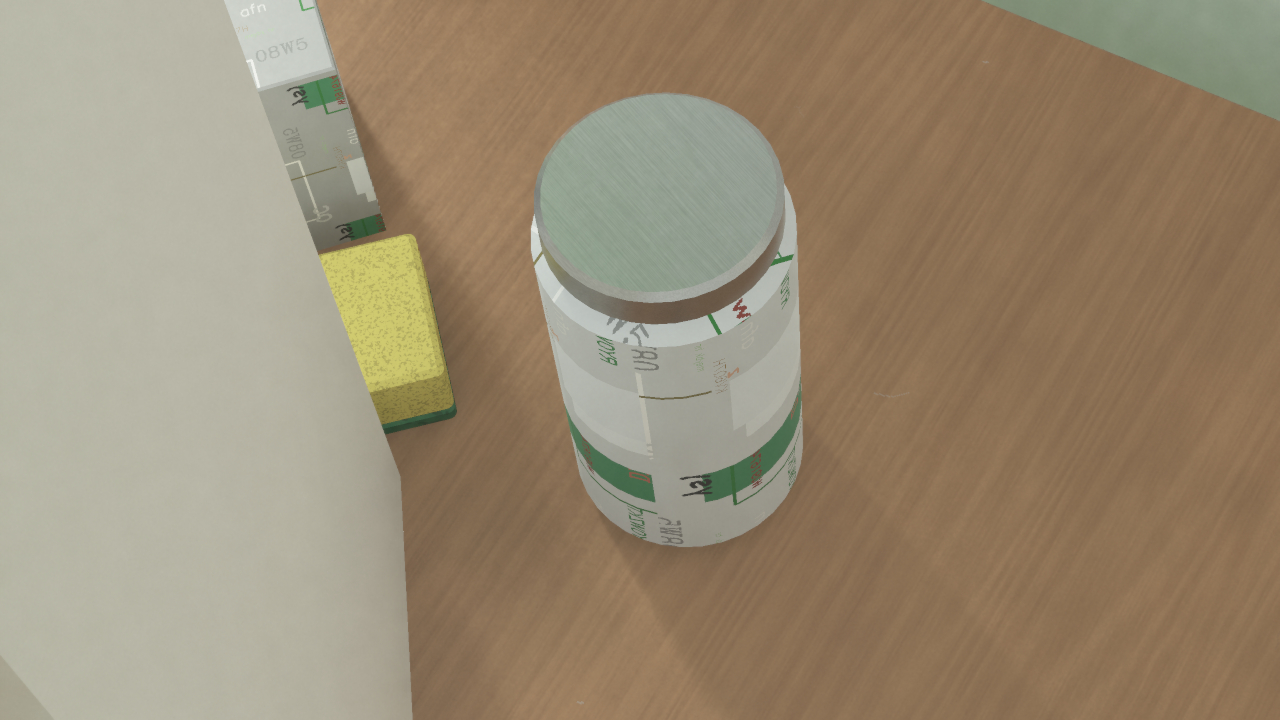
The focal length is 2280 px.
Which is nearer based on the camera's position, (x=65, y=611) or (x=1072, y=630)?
(x=65, y=611)

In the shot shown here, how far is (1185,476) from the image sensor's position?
0.72m

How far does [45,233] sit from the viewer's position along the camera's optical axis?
0.35 metres

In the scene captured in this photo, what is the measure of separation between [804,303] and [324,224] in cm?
16.4

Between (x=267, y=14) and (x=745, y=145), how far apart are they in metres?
0.19

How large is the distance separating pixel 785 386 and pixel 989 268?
0.13 meters

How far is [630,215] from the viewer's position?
0.60 metres

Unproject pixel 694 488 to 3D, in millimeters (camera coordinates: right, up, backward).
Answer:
(16, -38, -675)

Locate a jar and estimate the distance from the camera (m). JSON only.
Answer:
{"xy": [673, 315], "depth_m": 0.594}

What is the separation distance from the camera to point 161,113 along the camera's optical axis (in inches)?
17.45

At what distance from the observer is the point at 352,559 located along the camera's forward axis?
61.5cm

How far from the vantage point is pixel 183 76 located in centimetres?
46.9

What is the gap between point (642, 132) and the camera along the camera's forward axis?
0.61 meters

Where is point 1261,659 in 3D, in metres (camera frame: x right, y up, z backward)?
(0.187, -0.090, -0.685)

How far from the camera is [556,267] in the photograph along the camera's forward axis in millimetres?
600

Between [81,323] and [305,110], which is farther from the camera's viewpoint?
[305,110]

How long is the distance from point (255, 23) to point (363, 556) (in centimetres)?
18.4

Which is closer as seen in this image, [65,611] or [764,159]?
[65,611]
